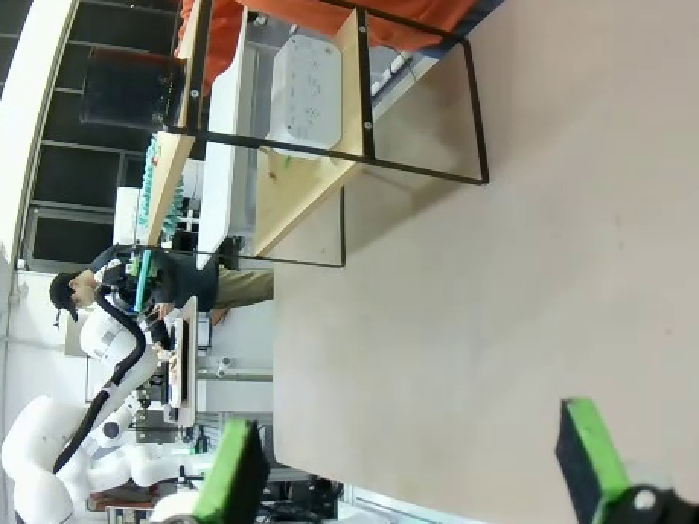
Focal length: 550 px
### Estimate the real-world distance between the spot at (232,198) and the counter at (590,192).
1.724 metres.

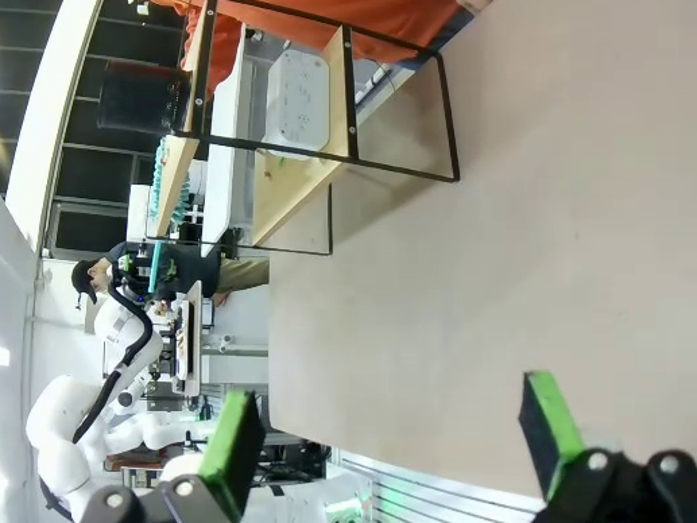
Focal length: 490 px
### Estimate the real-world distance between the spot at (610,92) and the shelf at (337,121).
0.320 metres.

